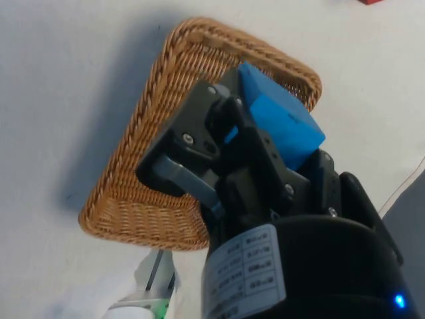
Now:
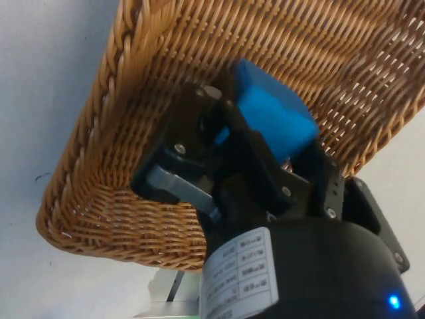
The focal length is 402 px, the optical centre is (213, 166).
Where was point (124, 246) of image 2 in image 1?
[127, 233]
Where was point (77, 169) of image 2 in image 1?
[107, 184]
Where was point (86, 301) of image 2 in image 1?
[88, 290]
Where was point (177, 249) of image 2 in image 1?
[158, 235]
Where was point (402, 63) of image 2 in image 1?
hidden
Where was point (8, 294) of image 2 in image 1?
[34, 287]
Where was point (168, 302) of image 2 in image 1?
[146, 290]
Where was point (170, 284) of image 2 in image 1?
[148, 274]
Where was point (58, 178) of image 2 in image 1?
[96, 188]
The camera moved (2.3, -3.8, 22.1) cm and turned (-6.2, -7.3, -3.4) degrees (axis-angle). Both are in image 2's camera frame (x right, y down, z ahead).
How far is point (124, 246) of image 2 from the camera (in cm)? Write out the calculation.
Same point in image 1: (127, 233)
Lens distortion: small
Without the rotation = (127, 233) rotated by (6.2, 7.3, 3.4) degrees = (178, 184)
Parallax in y = 184 − 246 = -62 px
Pixels from centre = 184 − 166 = 18 px
Depth = (focal length × move down − pixels from centre × move ahead) ÷ parallax = (402 × (-3.8) − 18 × 22.1) ÷ (-62) = (-1527.6 − 397.8) ÷ (-62) = -1925.4 ÷ (-62) = 31.1 cm
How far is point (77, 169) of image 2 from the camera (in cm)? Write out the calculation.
Same point in image 1: (107, 184)
Lens distortion: small
Without the rotation = (107, 184) rotated by (6.2, 7.3, 3.4) degrees = (161, 136)
Parallax in x = 161 − 77 = 84 px
Pixels from centre = 161 − 213 = -52 px
Depth = (focal length × move right − pixels from centre × move ahead) ÷ parallax = (402 × 2.3 − (-52) × 22.1) ÷ 84 = (924.6 − (-1149.2)) ÷ 84 = 2073.8 ÷ 84 = 24.7 cm
